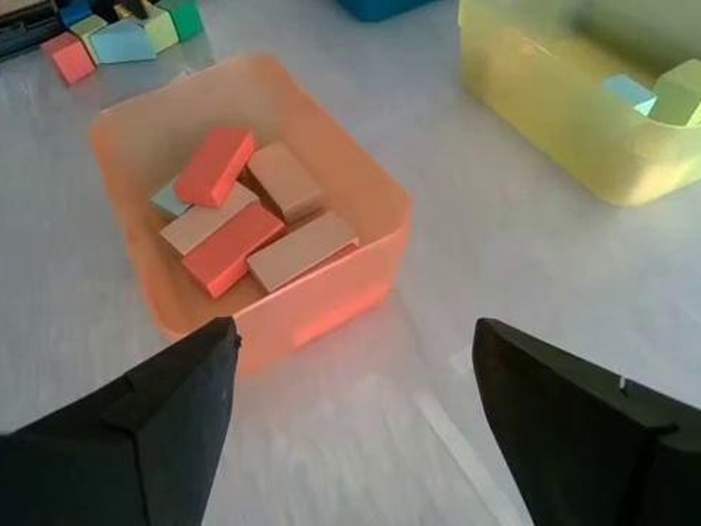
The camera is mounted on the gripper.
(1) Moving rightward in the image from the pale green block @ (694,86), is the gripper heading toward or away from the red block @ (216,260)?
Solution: away from
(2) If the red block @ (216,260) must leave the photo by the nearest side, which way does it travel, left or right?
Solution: left
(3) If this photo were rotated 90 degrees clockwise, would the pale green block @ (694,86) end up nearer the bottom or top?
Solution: bottom
